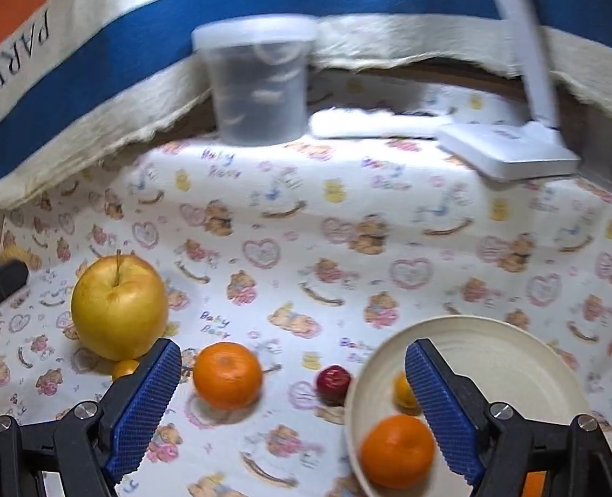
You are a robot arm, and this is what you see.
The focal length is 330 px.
Prompt: How distant is the cream bowl @ column 510, row 353 from the small red fruit @ column 333, row 383? Roughly is fine.
Response: 6 inches

Prompt: Looking at this photo, what's the depth of the apple @ column 120, row 308? Roughly is fine.
Response: 8 inches

Prompt: Compute the depth of the lidded plastic tub @ column 259, row 77 in camera coordinates. Roughly is fine.
Response: 9 inches

Prompt: Tell me the distance from the viewpoint to the cream bowl @ column 510, row 353. Roughly is fine.
Response: 9 inches

Prompt: Tell me how far into the scene the bear-print cloth @ column 348, row 239 sits, measured from the camera. Roughly is fine.
Response: 11 inches

Prompt: Checking: how far is the apple @ column 120, row 308 from point column 522, row 318? Roughly is fine.
Response: 13 inches

Prompt: How far does point column 90, row 62 sit from the bear-print cloth @ column 348, row 239? Roughly is fine.
Response: 11 inches

